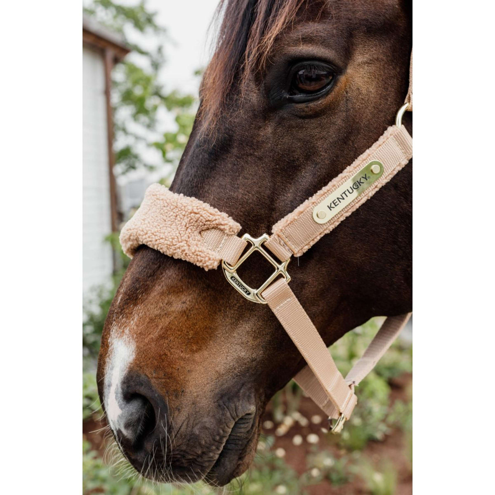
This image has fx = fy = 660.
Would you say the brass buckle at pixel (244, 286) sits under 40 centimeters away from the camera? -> Nope
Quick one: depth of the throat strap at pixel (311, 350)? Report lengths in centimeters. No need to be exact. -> 69 centimeters
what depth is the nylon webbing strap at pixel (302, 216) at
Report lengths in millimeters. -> 668 millimeters
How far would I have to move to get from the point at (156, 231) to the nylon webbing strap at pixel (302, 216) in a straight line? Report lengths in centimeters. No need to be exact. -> 15 centimeters
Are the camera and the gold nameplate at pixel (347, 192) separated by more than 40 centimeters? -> Yep
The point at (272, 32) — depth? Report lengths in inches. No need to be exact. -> 26 inches
